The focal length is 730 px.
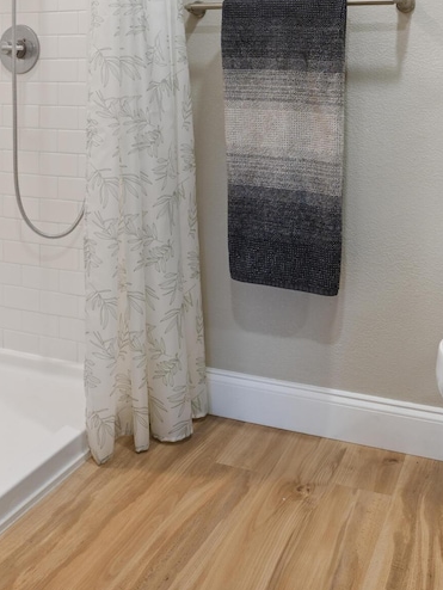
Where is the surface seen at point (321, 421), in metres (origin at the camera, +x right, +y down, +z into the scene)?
(0.29, 0.37, 2.21)

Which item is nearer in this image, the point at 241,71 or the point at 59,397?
the point at 241,71

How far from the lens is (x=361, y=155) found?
2.01 metres

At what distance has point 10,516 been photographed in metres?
1.73

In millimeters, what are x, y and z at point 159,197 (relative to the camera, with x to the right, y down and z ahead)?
(-168, -263, 1963)

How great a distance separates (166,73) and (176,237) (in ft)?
1.47

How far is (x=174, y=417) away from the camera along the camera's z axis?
2.11 metres

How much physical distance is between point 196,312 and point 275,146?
54cm

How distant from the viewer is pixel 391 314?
82.2 inches

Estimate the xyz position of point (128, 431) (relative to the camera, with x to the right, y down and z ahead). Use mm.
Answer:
(-268, 388, 2153)

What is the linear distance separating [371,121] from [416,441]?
90 centimetres

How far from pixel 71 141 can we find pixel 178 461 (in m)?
1.06

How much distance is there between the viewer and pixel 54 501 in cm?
183

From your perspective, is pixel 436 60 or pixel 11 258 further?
pixel 11 258

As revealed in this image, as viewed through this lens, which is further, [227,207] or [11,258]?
[11,258]

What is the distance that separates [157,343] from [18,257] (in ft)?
2.45

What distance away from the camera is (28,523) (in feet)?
5.70

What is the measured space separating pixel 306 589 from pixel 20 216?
152 cm

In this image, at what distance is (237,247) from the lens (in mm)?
2095

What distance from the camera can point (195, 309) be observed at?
215cm

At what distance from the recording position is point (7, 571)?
157cm
